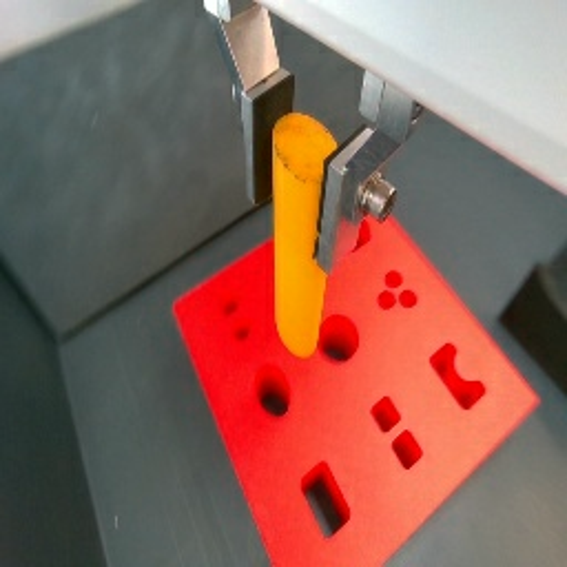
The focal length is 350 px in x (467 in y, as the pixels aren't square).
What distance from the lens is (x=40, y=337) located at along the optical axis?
0.356 metres

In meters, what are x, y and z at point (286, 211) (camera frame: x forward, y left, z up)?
(0.139, -0.004, 0.022)

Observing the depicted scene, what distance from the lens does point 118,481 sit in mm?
312

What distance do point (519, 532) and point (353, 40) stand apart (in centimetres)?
33.6

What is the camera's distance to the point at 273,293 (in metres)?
0.334

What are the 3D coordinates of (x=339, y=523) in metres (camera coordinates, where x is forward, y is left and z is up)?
(0.284, -0.052, -0.147)

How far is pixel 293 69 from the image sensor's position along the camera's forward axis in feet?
1.413

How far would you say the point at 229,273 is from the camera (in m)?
0.346

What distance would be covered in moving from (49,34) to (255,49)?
33.2 cm

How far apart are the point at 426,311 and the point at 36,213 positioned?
1.285ft

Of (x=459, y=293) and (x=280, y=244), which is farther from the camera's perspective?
(x=459, y=293)

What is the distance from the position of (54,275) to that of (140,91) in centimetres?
17.4

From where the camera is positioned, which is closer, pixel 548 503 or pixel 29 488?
pixel 29 488

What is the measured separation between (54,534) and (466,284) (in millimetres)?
421

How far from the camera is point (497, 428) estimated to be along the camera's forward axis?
270 mm

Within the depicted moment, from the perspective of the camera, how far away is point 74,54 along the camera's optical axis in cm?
34.9

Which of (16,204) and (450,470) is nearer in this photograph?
(450,470)

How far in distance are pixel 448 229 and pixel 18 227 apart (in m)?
0.474

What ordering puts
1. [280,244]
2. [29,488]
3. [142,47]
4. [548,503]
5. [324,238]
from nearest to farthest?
1. [324,238]
2. [280,244]
3. [29,488]
4. [548,503]
5. [142,47]

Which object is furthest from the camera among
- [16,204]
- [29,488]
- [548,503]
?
[16,204]

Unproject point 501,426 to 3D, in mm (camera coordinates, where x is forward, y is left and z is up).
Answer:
(270, -177, -83)

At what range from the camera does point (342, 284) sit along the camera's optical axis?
1.095ft

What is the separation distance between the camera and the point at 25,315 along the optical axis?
349 mm
